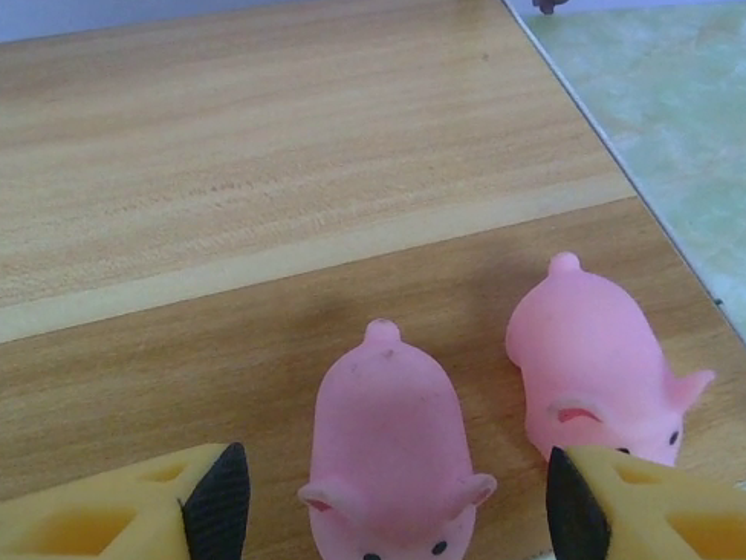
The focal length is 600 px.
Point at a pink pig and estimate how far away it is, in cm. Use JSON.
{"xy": [395, 493], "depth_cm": 9.6}
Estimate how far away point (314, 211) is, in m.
0.165
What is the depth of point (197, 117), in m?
0.185
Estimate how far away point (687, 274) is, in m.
0.158
